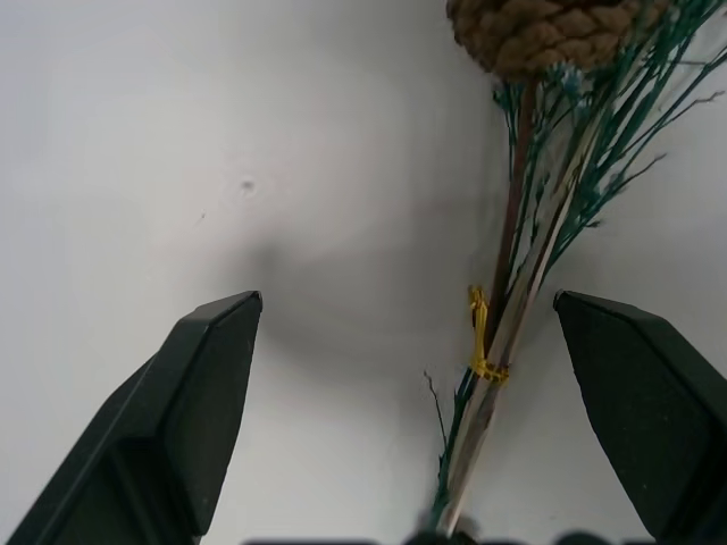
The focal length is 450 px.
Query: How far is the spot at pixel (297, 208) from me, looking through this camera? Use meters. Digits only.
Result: 0.119
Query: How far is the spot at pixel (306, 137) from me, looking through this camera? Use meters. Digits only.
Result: 0.118
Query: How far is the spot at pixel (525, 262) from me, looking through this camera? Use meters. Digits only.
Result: 0.101
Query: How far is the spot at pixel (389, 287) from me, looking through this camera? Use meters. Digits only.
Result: 0.115
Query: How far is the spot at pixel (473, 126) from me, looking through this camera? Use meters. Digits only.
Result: 0.112
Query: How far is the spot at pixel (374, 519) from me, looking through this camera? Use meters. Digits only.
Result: 0.118
